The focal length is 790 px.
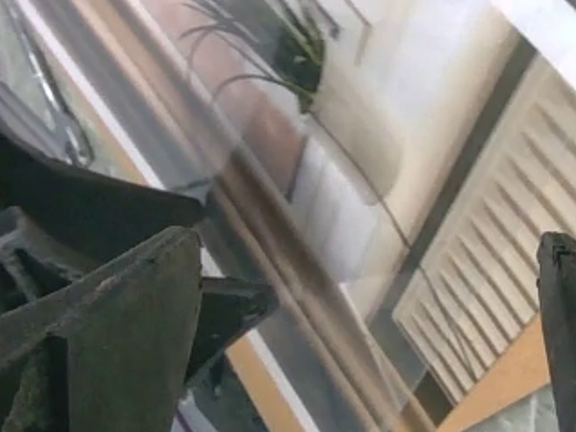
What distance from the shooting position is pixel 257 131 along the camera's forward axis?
0.329 m

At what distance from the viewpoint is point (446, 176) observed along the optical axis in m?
0.229

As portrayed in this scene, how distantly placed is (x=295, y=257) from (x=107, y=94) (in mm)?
196

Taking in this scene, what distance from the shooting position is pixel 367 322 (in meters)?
0.308

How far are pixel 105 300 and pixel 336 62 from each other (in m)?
0.166

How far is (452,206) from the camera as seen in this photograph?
232 mm

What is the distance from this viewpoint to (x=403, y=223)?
0.258 m

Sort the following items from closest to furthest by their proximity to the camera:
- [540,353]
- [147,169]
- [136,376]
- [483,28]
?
[136,376], [483,28], [540,353], [147,169]

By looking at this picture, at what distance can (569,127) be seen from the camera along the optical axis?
0.180 m

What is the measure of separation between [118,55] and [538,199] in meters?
0.298

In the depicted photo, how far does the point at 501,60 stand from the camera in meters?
0.193

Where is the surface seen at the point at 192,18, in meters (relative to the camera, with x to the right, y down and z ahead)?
(-0.041, -0.085, 0.341)

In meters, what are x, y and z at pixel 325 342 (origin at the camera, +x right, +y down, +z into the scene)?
(0.018, 0.055, 0.351)

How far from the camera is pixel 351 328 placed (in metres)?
0.323

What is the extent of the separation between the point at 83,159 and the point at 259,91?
286 millimetres

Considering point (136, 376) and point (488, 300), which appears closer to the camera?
point (136, 376)

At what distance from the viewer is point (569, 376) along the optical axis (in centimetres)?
11.8

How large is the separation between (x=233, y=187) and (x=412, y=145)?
15.2cm

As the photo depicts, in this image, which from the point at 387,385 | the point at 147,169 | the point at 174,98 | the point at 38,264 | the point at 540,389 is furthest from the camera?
the point at 147,169

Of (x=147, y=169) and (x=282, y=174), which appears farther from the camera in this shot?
(x=147, y=169)

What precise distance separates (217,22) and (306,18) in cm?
6.9

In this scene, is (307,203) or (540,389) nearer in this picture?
(540,389)

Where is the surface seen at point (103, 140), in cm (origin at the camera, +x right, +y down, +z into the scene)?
(-11.7, -5.0, 52.3)
